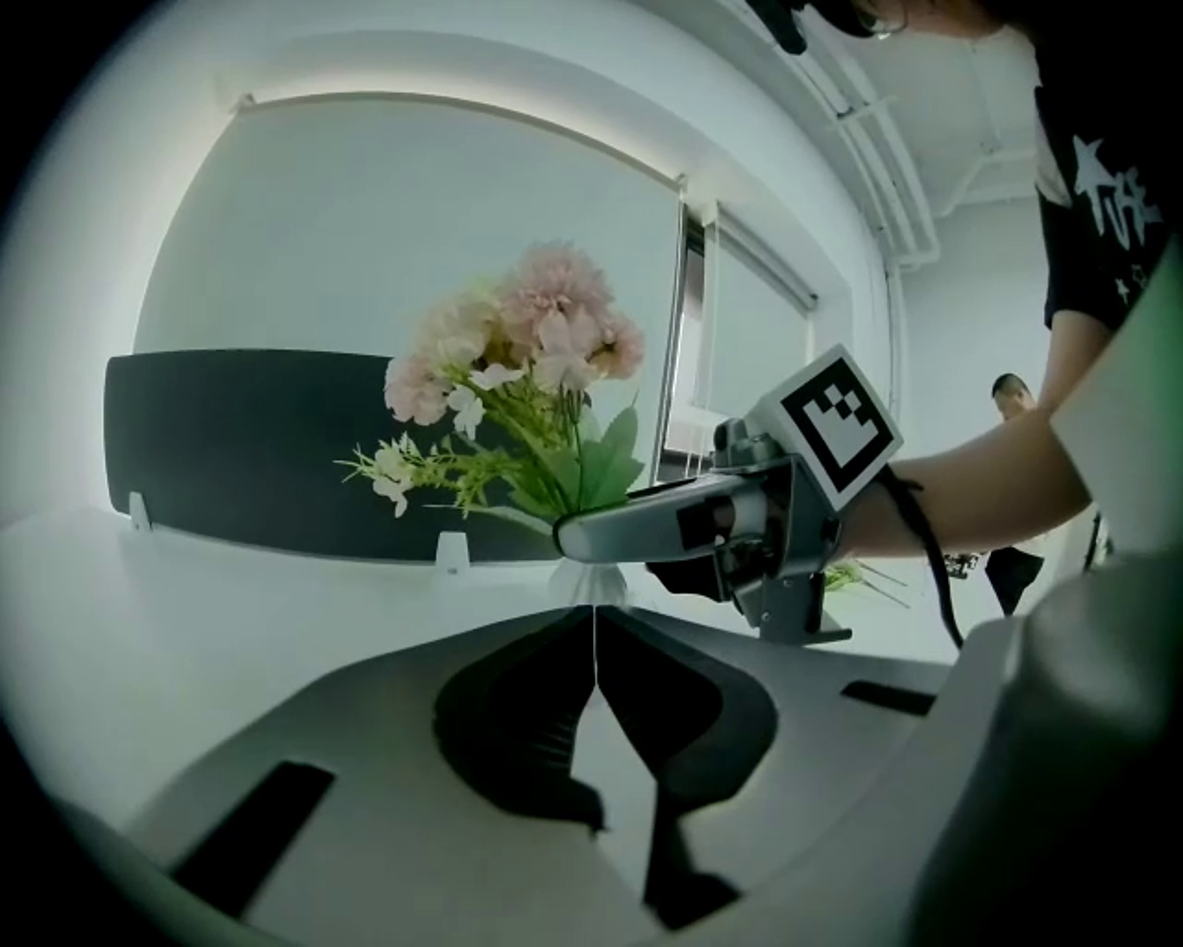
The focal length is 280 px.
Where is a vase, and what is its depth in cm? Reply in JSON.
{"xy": [577, 583], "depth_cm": 16.4}
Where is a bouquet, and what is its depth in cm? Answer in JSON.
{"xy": [511, 354], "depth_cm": 12.6}
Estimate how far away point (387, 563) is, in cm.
29.6
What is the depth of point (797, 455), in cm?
10.8
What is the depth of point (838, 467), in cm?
10.4
